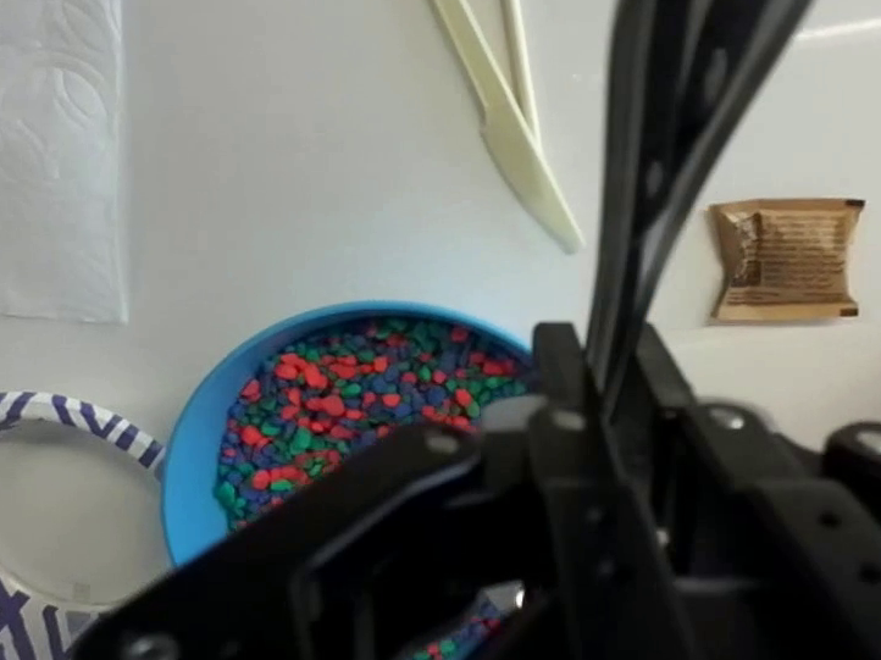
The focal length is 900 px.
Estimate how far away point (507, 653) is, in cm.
8.7
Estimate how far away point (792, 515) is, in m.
0.098
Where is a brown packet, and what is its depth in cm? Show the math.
Position in the image: (788, 261)
Edge pixels: (785, 198), (788, 324)
Apparent size = sqrt((788 - 785)^2 + (324 - 198)^2) = 126 px
True size: about 5.1 cm
Depth = focal length * true size / apparent size = 900 * 5.1 / 126 = 36.4 cm
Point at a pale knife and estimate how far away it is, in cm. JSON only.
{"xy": [483, 75], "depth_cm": 34.4}
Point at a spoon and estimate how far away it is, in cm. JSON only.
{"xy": [679, 105], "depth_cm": 12.7}
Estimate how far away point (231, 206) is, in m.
0.372
